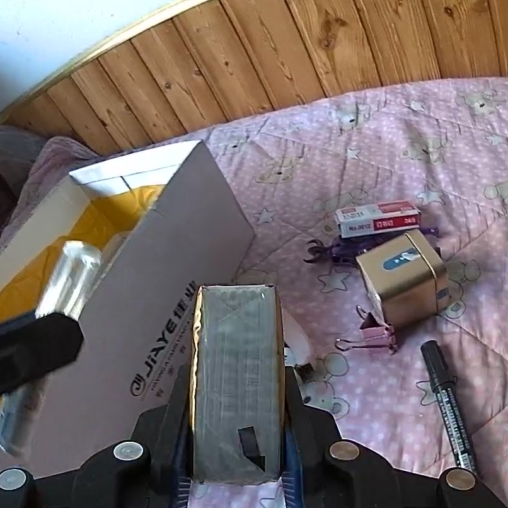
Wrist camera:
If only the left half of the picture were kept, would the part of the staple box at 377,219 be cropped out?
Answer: Yes
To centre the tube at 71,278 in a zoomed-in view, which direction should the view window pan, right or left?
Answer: Left
